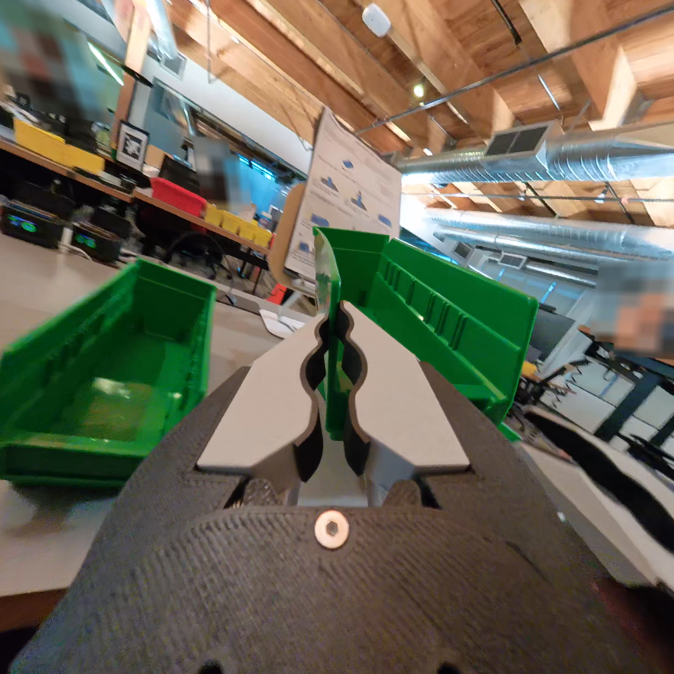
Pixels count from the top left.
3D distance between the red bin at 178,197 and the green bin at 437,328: 1875 millimeters
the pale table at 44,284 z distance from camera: 410 millimeters
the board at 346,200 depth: 688 millimeters
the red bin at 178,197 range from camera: 1610 millimeters
